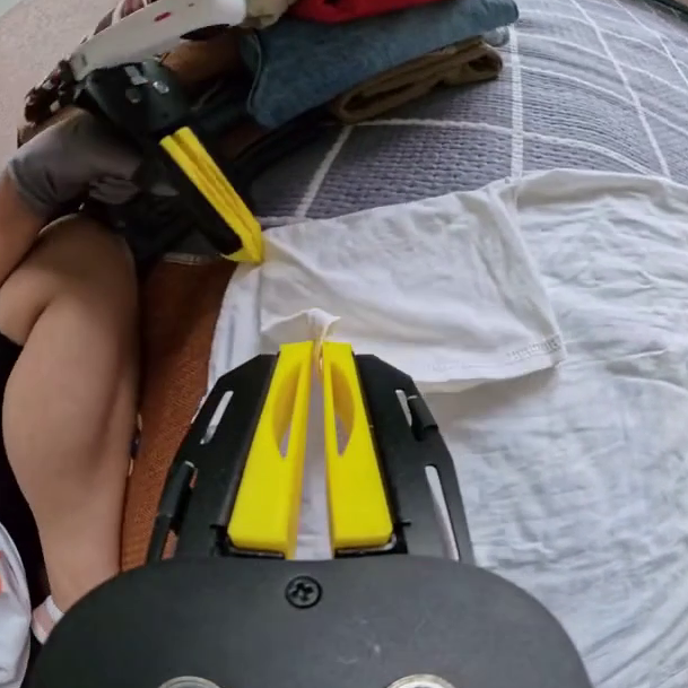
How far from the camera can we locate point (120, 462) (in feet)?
1.055

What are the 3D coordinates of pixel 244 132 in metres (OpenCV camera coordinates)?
(-0.145, -0.318, 0.400)

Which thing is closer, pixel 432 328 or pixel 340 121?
pixel 432 328

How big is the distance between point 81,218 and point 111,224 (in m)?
0.046

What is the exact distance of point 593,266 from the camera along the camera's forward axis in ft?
0.886

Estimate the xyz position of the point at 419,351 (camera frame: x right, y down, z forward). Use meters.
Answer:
(0.068, 0.007, 0.281)

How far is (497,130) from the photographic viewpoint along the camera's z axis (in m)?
0.351

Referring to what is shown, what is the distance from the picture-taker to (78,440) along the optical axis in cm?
26.2

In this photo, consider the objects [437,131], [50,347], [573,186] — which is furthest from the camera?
[437,131]

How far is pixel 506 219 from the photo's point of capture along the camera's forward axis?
0.292 metres

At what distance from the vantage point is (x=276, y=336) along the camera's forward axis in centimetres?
30.8

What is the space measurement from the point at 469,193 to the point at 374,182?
12.3 centimetres

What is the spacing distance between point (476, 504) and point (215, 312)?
13.04 inches

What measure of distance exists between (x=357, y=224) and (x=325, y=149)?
176mm

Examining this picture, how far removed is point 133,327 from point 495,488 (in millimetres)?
453

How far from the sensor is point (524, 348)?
260 mm

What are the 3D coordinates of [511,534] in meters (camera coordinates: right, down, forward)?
(0.144, 0.160, 0.219)

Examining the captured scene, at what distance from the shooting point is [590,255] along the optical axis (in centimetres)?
27.4

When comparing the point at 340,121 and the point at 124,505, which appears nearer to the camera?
the point at 124,505

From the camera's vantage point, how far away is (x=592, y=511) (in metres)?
0.205

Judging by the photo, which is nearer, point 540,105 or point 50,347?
point 50,347

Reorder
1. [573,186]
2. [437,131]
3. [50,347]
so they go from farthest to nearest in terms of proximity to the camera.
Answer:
[437,131], [573,186], [50,347]

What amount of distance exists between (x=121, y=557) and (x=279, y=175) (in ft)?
1.870
